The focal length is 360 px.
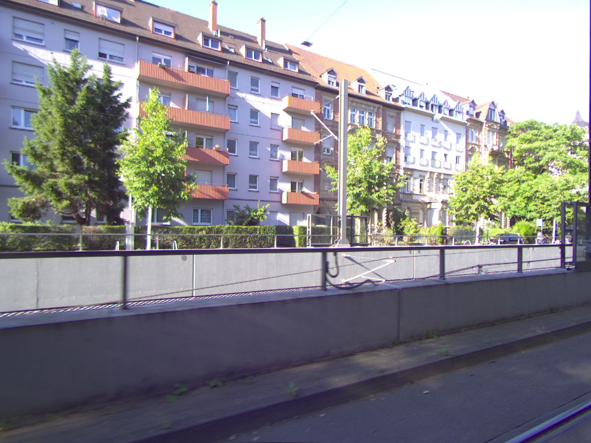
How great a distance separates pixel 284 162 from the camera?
33.8 metres

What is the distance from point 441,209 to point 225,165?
27821 millimetres

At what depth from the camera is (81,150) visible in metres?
20.5

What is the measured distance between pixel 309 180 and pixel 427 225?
44.9ft

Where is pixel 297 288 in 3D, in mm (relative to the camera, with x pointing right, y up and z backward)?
(66, -2310, -13100)

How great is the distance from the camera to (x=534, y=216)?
44.6m

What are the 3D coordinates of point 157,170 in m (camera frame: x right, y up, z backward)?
(-7.23, 2.55, -18.71)

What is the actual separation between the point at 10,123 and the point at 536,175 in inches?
2029

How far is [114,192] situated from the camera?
22.2m

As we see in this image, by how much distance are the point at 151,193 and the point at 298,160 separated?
730 inches

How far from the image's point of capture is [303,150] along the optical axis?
3611 centimetres

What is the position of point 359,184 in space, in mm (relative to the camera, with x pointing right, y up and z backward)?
(4356, 2489, -25289)

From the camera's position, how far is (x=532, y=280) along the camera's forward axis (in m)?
6.03

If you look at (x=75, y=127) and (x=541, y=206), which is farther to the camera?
(x=541, y=206)

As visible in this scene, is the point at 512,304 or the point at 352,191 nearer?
the point at 512,304

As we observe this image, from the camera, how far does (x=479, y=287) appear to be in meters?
5.29

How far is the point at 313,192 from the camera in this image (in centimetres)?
3549

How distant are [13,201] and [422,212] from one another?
41028 millimetres

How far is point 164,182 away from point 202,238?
6321 mm

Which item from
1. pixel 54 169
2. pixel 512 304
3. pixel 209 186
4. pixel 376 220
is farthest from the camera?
pixel 376 220

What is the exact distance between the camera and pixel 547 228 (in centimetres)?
5205

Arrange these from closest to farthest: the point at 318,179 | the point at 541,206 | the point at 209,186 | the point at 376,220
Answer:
the point at 209,186 → the point at 318,179 → the point at 376,220 → the point at 541,206
